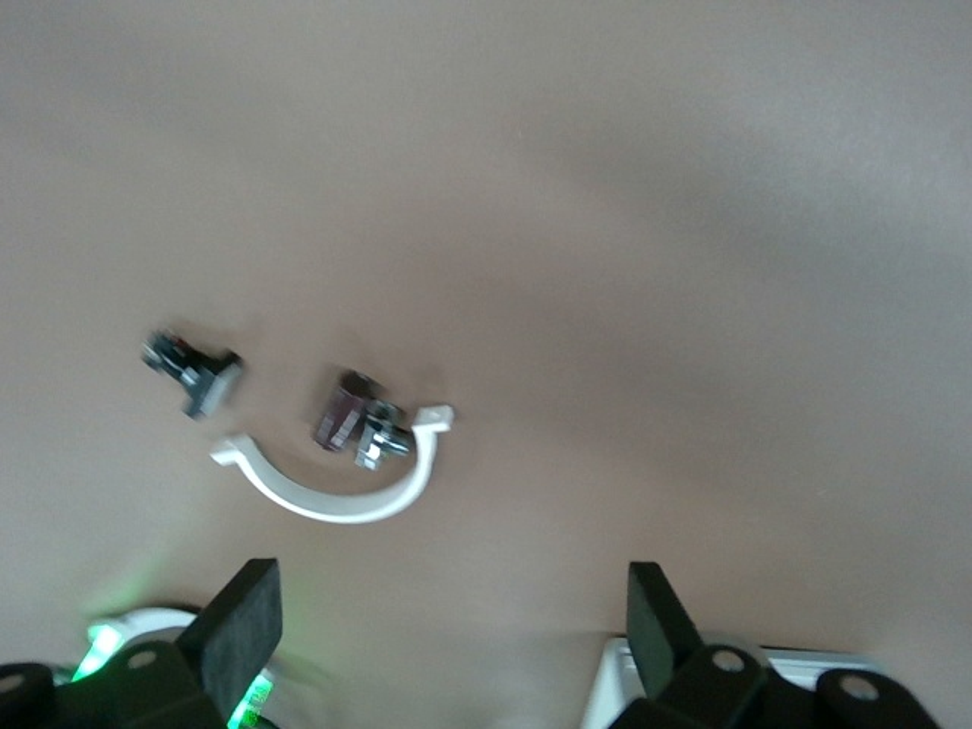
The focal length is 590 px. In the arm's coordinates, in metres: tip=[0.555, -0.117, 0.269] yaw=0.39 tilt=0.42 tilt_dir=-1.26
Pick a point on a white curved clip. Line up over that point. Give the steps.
White curved clip: at (237, 448)
Where the gripper would land: (487, 265)
Error right in the picture: about -0.207 m
Error up in the picture: about -0.151 m
Picture right, in the arm's axes = (cos(yaw), sin(yaw)) = (cos(0.39), sin(0.39)) = (0.925, 0.380)
Picture up, in the arm's axes = (-sin(yaw), cos(yaw)) = (-0.380, 0.925)
Move = error right * picture right + error up * picture up = -0.207 * (0.925, 0.380) + (-0.151) * (-0.380, 0.925) = (-0.134, -0.218) m
Target = tip + move = (0.555, -0.117) + (-0.134, -0.218) = (0.421, -0.335) m
Distance to move = sqrt((-0.134)^2 + (-0.218)^2) = 0.256 m
Lined up already (within 0.02 m)? 0.256 >= 0.02, so no
